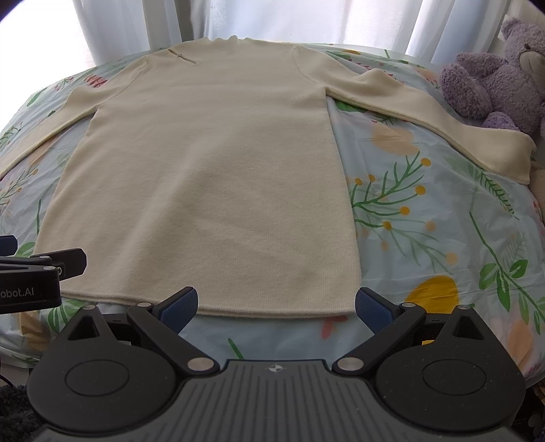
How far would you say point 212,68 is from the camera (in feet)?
1.232

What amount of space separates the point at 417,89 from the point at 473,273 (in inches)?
13.19

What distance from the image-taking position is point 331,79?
0.355 metres

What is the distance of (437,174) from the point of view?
0.257 meters

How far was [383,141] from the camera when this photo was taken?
29.4 centimetres

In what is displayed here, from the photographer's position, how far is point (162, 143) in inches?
11.16

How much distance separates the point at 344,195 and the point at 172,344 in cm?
22.5

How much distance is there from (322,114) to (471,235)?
0.245 m

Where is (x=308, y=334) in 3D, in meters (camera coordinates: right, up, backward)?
(0.026, -0.084, -0.195)

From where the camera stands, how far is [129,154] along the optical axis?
10.85 inches

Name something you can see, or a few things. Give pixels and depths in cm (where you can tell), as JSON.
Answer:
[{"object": "purple plush bear", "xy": [494, 78]}, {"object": "light blue flowered sheet", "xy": [425, 221], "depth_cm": 23.8}]

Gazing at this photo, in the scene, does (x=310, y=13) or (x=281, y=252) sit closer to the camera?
(x=281, y=252)

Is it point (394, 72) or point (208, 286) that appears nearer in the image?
point (208, 286)

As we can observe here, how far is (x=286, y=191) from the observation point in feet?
0.831

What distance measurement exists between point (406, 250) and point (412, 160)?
0.394 feet

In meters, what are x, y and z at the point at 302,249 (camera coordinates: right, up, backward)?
(0.024, -0.016, -0.225)

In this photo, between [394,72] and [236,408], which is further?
[394,72]

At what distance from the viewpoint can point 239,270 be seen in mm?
214
